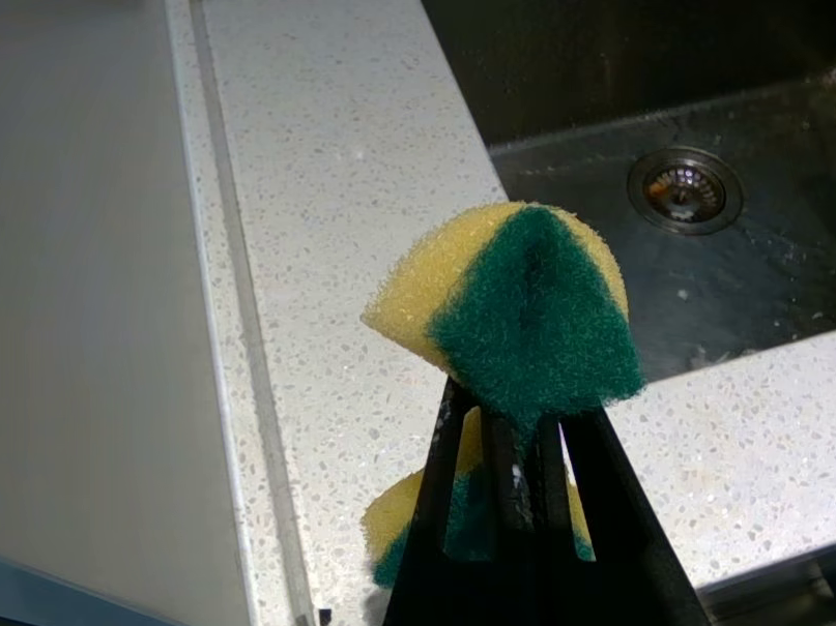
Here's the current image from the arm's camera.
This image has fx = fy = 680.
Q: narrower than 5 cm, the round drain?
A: no
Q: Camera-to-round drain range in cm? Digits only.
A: 69.7
